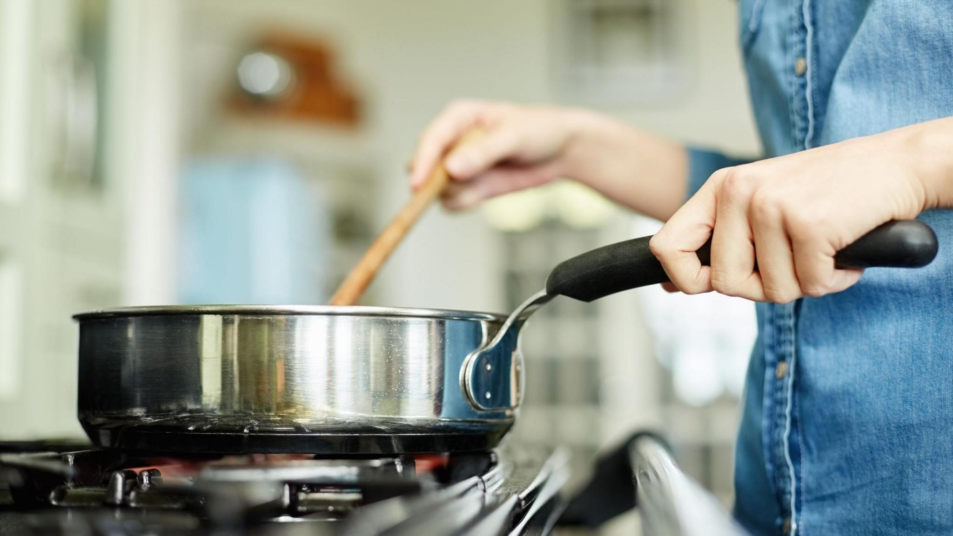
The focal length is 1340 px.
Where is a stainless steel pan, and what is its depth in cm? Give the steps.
Location: (348, 362)
Edge pixels: (81, 409), (935, 249)
Size in pixels = √((935 − 81)² + (409 − 249)²) = 869 px
Real size ≈ 44.8 cm
Distance from the camera = focal length × real size / size in pixels = 1340 × 44.8 / 869 = 69.1 cm
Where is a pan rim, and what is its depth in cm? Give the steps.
Location: (290, 312)
Edge pixels: (72, 316), (503, 316)
Size in pixels = 503 − 72 = 431 px
Real size ≈ 21.9 cm
Distance from the camera = focal length × real size / size in pixels = 1340 × 21.9 / 431 = 68.1 cm
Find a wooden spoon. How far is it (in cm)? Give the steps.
Location: (395, 232)
Edge pixels: (338, 304), (478, 129)
Size in pixels = √((478 − 338)² + (304 − 129)²) = 224 px
Real size ≈ 15.5 cm
Distance from the camera = focal length × real size / size in pixels = 1340 × 15.5 / 224 = 92.7 cm
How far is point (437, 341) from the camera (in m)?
0.699
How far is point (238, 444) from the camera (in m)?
0.691
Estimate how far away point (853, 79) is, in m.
0.760
